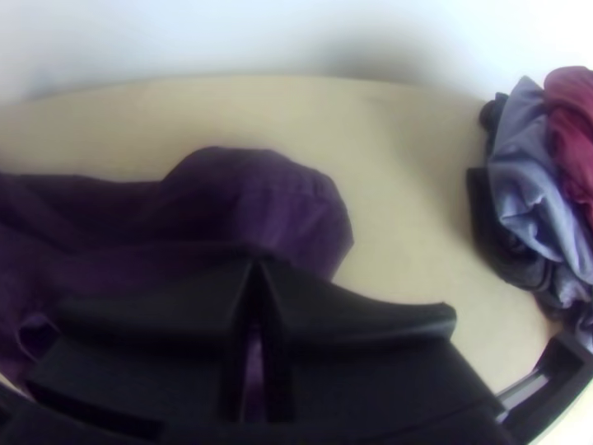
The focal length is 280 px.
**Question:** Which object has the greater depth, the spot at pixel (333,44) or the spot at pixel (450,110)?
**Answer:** The spot at pixel (333,44).

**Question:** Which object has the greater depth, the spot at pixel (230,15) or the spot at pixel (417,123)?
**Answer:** The spot at pixel (230,15).

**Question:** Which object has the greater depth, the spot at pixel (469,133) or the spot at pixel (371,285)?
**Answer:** The spot at pixel (469,133).

